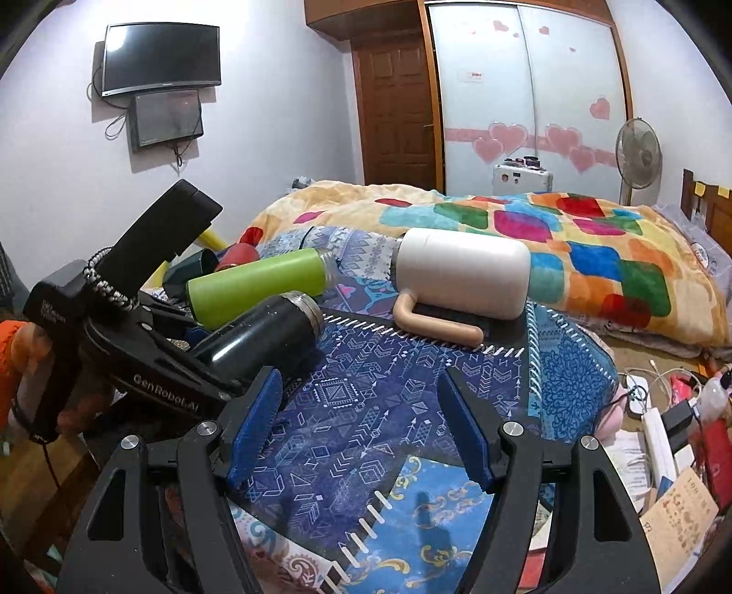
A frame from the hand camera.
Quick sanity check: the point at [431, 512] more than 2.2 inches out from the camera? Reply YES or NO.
YES.
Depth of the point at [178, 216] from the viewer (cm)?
I'd say 11 centimetres.
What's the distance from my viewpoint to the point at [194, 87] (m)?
About 0.97 metres from the camera.
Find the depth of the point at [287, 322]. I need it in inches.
Estimated at 8 inches.
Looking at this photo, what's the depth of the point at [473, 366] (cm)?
I'd say 22 centimetres.
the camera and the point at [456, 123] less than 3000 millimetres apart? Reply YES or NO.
YES.
